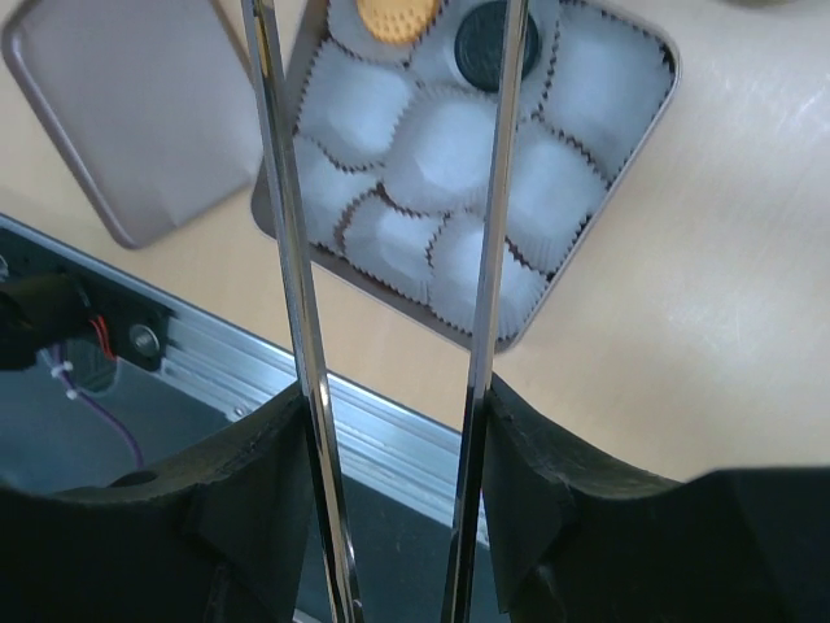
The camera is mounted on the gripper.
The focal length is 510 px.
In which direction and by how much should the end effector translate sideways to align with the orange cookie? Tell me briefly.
Looks like 0.7 centimeters left.
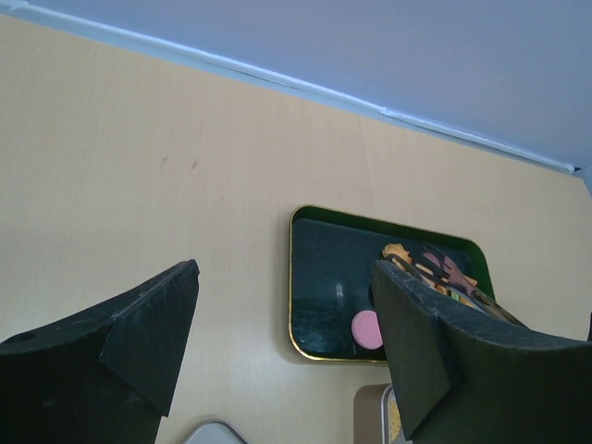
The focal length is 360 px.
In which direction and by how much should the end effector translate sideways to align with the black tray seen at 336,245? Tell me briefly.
Looks like 5.4 centimeters right.
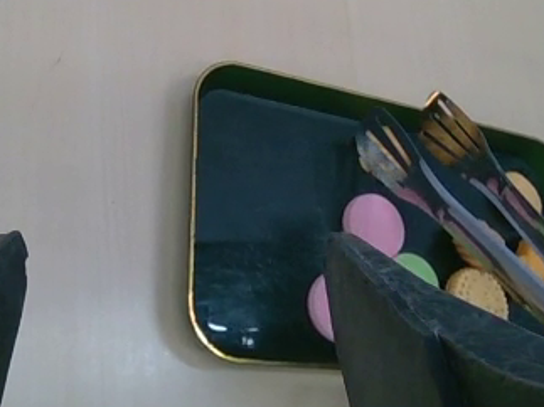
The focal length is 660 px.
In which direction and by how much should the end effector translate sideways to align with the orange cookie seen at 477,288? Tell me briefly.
Looks like 19.0 centimeters right.
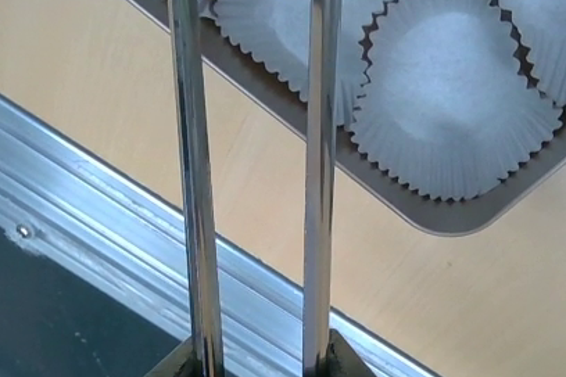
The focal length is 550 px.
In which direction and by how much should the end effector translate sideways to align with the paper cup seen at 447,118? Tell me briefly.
Looks like 6.8 centimeters right.
